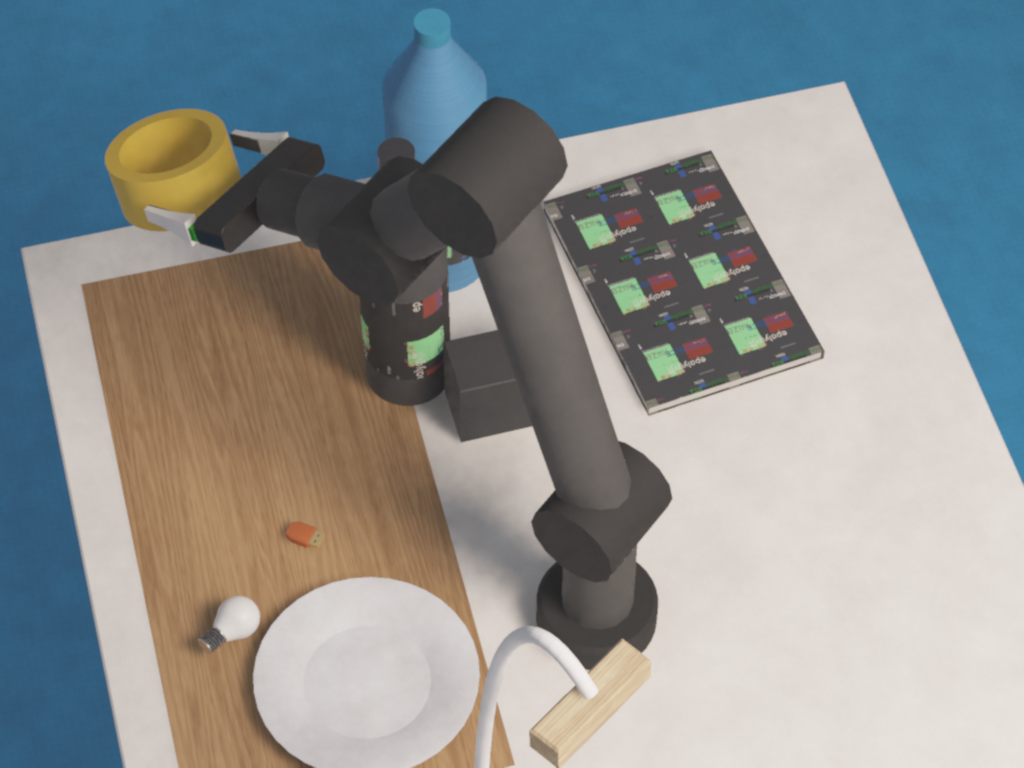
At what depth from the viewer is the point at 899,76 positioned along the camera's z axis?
3773mm

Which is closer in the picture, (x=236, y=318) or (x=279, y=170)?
(x=279, y=170)

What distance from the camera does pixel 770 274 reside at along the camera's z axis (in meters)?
2.394

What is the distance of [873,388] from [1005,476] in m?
0.141

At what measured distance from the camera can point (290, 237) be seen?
2.434 m

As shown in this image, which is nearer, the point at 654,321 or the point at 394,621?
the point at 394,621

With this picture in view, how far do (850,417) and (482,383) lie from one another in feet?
1.086

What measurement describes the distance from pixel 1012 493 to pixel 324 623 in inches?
23.59

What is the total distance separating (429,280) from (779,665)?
16.86 inches

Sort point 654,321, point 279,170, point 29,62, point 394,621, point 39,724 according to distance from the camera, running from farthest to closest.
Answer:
point 29,62 → point 39,724 → point 654,321 → point 394,621 → point 279,170

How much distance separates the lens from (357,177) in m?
3.667

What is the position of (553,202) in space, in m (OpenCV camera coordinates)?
(0.038, -0.167, 2.441)

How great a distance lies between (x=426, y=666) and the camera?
217.3cm

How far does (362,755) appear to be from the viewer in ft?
6.951

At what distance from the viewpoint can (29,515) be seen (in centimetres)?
335.3

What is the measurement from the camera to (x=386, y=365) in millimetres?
2282

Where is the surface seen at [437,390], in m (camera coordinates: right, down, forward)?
(-0.065, 0.006, 2.325)
